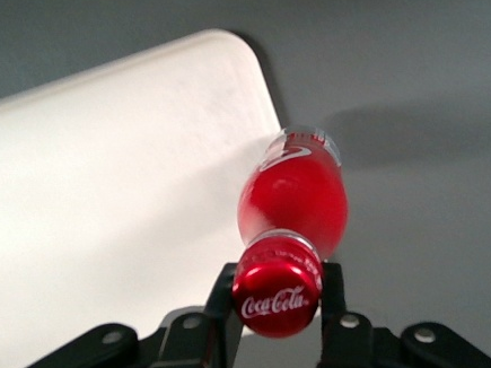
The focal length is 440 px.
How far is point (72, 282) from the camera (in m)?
0.403
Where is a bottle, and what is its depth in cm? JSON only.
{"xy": [294, 203], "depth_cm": 17.6}
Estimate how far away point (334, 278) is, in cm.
13.7
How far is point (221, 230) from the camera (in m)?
0.384
